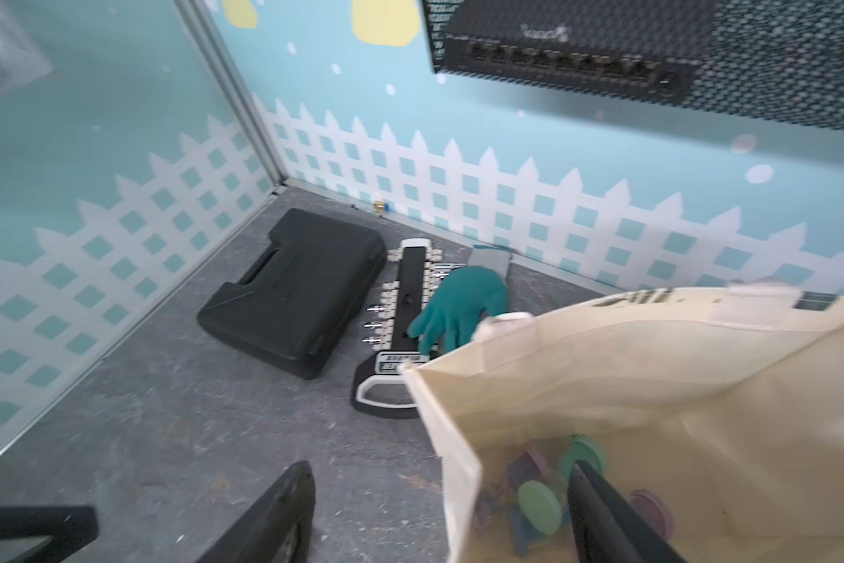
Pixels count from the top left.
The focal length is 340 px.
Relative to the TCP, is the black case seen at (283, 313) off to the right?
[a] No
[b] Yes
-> a
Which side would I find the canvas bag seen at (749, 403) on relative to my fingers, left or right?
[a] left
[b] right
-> b
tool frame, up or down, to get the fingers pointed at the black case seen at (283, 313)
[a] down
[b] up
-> a
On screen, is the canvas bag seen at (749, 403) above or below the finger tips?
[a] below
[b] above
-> b
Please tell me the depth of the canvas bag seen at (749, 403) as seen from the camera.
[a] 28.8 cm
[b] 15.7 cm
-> a
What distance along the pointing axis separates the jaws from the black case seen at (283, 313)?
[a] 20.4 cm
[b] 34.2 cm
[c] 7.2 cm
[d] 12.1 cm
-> b
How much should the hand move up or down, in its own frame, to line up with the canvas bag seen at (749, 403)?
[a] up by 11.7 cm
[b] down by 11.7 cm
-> b
